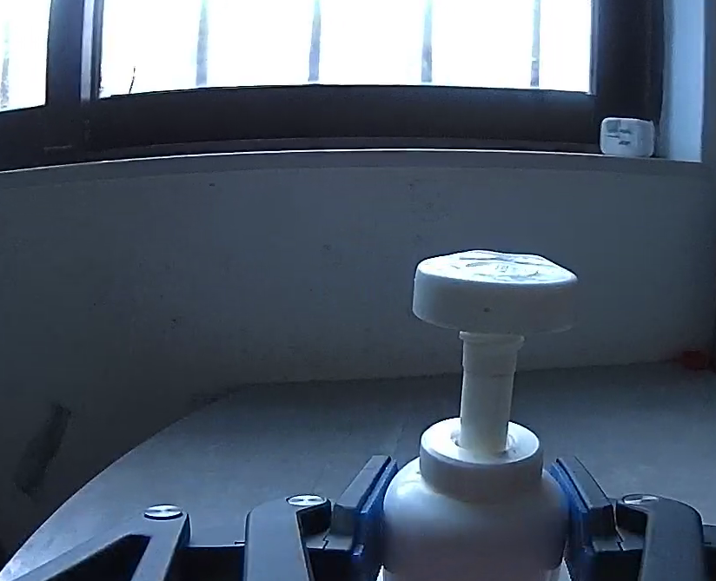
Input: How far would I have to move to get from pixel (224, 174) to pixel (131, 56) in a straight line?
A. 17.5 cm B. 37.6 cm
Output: B.
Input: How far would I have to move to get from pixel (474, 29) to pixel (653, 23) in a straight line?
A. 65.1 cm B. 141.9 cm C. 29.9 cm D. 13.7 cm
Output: C.
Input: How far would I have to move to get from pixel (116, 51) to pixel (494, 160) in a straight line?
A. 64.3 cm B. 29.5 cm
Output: A.
